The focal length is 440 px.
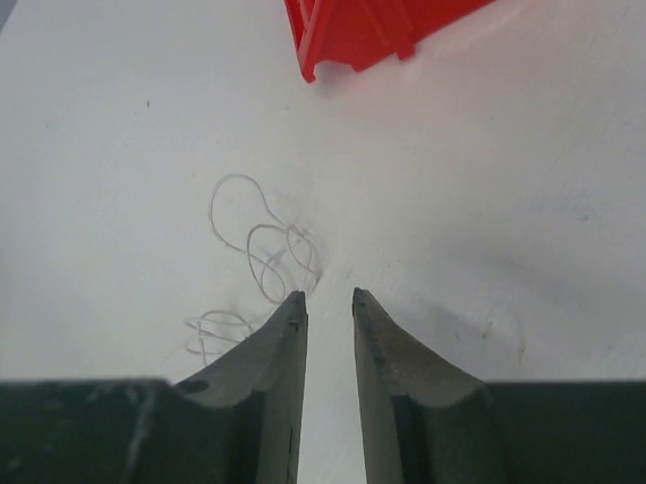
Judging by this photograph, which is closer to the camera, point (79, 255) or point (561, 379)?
point (561, 379)

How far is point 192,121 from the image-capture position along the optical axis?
0.327 meters

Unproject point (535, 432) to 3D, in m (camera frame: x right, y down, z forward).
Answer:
(0.015, 0.014, 0.031)

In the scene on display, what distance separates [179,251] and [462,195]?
7.38 inches

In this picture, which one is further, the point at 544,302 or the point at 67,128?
the point at 67,128

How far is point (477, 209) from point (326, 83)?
5.03 inches

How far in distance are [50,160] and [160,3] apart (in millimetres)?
168

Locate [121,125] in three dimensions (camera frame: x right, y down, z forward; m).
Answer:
(-0.164, -0.095, 0.363)

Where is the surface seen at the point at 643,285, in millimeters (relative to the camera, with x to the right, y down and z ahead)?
(134, 18, 180)

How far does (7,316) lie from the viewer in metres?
0.369

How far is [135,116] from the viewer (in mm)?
358

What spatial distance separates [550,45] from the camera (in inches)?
8.77

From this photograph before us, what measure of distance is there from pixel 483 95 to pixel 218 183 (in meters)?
0.174

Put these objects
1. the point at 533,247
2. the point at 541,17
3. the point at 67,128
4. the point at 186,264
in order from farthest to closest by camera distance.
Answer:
the point at 67,128, the point at 186,264, the point at 541,17, the point at 533,247

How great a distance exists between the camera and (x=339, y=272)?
0.802 ft

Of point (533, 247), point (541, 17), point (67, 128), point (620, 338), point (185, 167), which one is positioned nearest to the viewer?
point (620, 338)

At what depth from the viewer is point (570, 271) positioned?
0.194 meters

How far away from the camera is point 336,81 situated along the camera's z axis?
278mm

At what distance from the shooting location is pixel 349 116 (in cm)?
26.7

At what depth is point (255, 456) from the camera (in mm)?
55

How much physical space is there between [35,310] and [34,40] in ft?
0.967

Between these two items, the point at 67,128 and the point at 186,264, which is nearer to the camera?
the point at 186,264

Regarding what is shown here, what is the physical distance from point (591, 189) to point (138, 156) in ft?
1.002
